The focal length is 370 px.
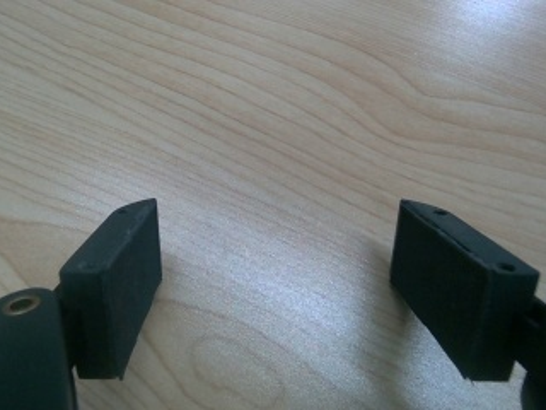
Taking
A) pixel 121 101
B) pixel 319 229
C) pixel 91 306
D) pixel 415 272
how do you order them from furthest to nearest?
pixel 121 101, pixel 319 229, pixel 415 272, pixel 91 306

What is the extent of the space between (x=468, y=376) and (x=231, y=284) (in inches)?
2.35

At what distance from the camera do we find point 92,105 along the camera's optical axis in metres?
0.134

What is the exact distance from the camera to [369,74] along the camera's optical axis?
0.151m

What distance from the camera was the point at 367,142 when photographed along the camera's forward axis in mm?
134

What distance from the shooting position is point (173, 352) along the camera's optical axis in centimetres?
9.5

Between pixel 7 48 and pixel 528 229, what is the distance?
0.206m

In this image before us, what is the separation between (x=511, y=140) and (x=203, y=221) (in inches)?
4.42

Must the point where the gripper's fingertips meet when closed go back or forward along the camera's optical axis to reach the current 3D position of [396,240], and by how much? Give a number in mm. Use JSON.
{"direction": "back", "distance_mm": 21}

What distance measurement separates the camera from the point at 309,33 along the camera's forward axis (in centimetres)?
16.2

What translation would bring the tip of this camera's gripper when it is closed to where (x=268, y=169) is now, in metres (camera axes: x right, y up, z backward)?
(-0.002, 0.018, -0.012)

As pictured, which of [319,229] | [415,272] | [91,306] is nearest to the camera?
[91,306]

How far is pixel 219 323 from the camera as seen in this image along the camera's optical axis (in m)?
0.100

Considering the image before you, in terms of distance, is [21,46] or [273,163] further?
[21,46]

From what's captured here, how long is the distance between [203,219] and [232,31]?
9.2 cm

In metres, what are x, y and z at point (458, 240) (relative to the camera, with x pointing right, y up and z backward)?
(0.035, -0.007, -0.074)

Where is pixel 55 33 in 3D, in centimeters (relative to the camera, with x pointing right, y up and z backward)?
(-9.4, 7.5, -15.3)

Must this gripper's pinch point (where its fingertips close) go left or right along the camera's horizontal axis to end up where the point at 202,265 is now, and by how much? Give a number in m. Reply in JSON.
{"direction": "left", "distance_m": 0.021}

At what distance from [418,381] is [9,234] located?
12.3 centimetres

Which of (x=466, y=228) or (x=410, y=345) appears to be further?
(x=410, y=345)

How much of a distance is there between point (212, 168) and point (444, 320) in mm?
81

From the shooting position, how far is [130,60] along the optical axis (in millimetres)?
147

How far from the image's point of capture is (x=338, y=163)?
12.8 cm

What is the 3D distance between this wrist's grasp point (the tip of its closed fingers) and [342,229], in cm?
2.1

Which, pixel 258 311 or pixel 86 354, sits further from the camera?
pixel 258 311

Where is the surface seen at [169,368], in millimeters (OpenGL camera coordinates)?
(-26, -42, -93)

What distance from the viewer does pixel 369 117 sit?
0.140 metres
